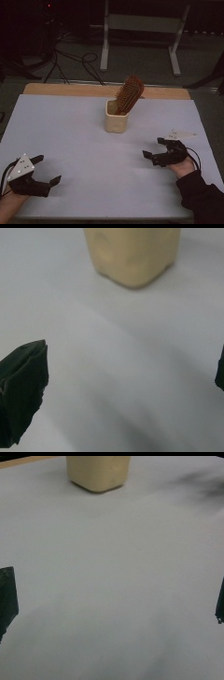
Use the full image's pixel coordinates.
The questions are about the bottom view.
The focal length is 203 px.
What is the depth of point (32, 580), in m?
0.19
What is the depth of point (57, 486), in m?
0.34
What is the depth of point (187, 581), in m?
0.20
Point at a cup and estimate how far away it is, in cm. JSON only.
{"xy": [99, 471], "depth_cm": 29.5}
